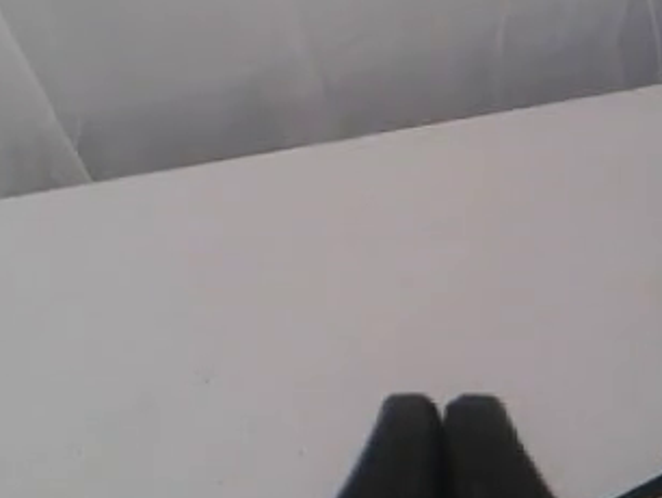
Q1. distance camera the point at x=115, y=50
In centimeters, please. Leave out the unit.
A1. 99.1

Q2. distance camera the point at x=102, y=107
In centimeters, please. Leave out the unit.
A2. 103.4

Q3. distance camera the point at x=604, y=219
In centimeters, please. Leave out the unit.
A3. 77.7

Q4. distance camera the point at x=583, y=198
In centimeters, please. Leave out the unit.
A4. 80.3

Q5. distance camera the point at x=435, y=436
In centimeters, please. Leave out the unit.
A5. 10.6

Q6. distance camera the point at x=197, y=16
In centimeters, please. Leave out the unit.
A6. 96.0

